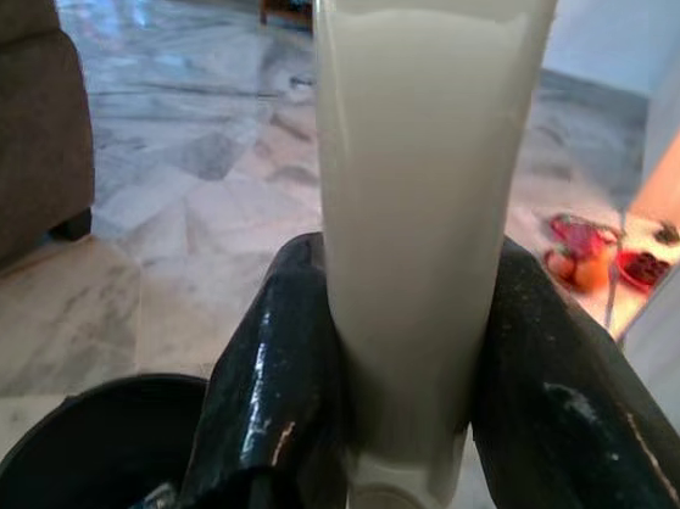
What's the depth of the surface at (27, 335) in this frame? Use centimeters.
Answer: 91.2 cm
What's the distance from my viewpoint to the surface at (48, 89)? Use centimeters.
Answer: 86.2 cm
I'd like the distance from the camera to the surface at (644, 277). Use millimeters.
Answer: 1201 mm
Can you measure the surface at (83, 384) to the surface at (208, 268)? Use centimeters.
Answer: 35.0 cm
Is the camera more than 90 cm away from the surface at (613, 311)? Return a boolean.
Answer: true
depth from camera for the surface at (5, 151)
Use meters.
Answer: 0.845 m
